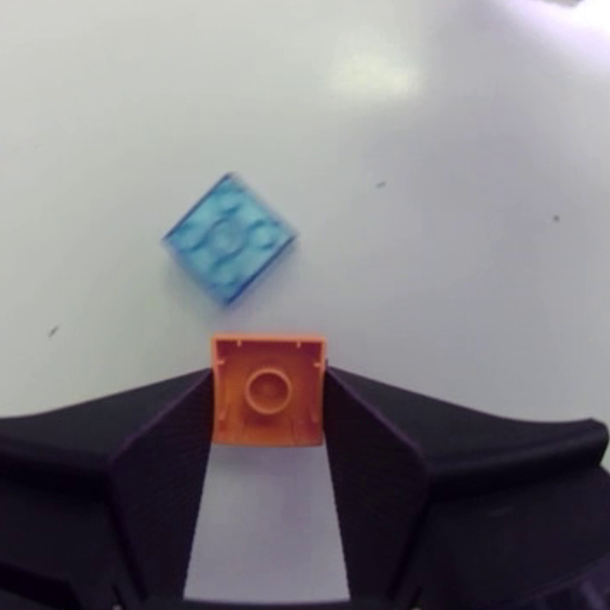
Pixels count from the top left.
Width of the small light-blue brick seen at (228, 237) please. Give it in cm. 3.3
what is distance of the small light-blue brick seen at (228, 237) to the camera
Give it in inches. 4.8
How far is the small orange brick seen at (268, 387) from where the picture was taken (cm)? 10.9
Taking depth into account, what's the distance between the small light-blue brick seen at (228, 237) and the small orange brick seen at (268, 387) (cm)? 4.7
